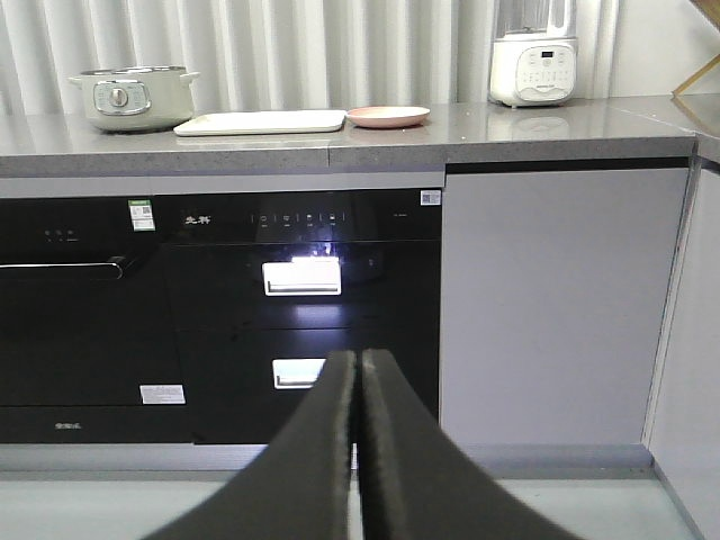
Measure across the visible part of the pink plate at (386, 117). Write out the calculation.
True size ≈ 17.5 cm
Endpoints: (347, 117), (425, 117)
Size in pixels = 425 - 347 = 78 px
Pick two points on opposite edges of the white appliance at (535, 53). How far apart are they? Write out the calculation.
True size ≈ 20.5 cm
Endpoints: (493, 53), (576, 53)
Size in pixels = 576 - 493 = 83 px
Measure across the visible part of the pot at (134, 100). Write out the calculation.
True size ≈ 13.4 cm
Endpoints: (133, 68), (136, 129)
Size in pixels = √((136 - 133)² + (129 - 68)²) = 61 px
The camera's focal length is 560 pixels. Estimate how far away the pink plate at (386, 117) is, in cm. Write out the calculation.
Depth = focal length × true size / size in pixels = 560 × 17.5 / 78 = 125.6 cm
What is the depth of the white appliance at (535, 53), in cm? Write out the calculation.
Depth = focal length × true size / size in pixels = 560 × 20.5 / 83 = 138.3 cm
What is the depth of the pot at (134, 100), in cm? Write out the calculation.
Depth = focal length × true size / size in pixels = 560 × 13.4 / 61 = 123.0 cm
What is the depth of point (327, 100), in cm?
165.1
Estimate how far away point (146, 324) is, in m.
1.236
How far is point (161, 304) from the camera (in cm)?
121.7
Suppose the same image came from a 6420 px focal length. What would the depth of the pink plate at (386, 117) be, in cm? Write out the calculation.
Depth = focal length × true size / size in pixels = 6420 × 17.5 / 78 = 1440.4 cm
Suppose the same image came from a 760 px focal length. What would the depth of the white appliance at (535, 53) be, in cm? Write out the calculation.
Depth = focal length × true size / size in pixels = 760 × 20.5 / 83 = 187.7 cm
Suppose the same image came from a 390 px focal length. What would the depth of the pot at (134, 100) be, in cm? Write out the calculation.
Depth = focal length × true size / size in pixels = 390 × 13.4 / 61 = 85.7 cm
